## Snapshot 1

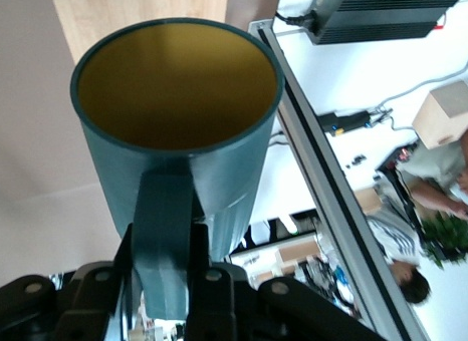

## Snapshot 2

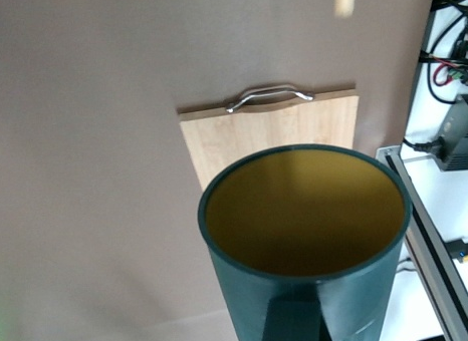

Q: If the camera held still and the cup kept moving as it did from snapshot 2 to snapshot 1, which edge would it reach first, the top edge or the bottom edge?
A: the top edge
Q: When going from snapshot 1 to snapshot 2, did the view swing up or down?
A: up
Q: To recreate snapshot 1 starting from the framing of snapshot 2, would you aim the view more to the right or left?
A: right
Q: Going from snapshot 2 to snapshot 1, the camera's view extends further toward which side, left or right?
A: right
